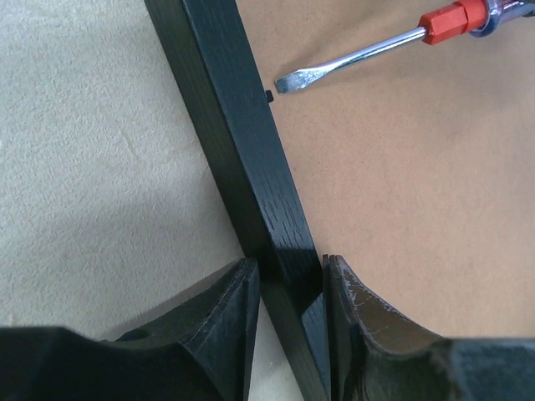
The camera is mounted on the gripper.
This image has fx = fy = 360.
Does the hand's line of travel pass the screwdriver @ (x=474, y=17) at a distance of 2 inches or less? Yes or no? No.
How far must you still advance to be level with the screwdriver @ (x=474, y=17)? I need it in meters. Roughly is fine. About 0.06 meters.
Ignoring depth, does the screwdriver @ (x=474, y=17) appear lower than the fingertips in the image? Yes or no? No.
